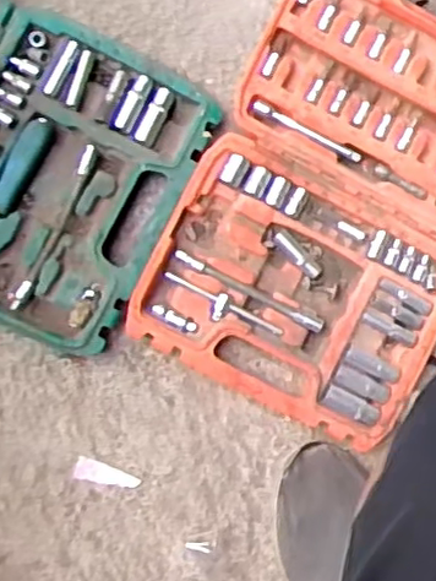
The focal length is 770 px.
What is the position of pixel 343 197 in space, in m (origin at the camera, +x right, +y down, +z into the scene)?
(0.110, -0.081, 0.663)

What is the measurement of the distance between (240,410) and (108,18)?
1.201 ft

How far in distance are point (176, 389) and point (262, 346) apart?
87 millimetres

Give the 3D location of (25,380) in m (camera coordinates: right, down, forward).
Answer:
(-0.169, 0.079, 0.689)

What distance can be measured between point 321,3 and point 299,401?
0.338m

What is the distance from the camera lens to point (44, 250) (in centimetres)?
66.6

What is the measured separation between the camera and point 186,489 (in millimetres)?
679

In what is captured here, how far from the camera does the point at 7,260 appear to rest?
27.07 inches

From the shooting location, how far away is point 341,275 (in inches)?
26.86

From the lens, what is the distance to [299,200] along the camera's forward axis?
0.669 m

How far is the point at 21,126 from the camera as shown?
2.127 ft

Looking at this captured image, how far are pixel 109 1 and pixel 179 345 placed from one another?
313mm

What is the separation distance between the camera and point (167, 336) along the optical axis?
2.168 feet

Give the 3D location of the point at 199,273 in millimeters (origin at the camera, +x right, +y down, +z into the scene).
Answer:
(-16, -14, 671)

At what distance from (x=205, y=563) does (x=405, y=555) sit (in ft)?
1.480

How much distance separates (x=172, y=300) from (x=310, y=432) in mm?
171

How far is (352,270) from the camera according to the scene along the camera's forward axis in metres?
0.679

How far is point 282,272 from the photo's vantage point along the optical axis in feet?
2.218
